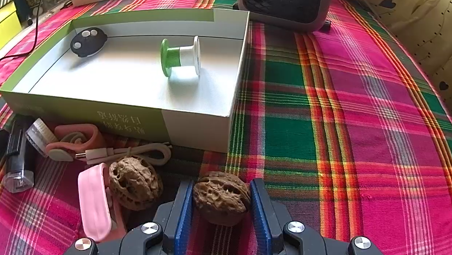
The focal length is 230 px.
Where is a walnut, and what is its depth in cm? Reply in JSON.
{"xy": [221, 196], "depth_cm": 10.1}
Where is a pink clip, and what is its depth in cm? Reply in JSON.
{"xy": [93, 201], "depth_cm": 9.8}
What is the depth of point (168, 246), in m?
0.07
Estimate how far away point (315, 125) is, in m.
0.16
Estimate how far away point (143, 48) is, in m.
0.22
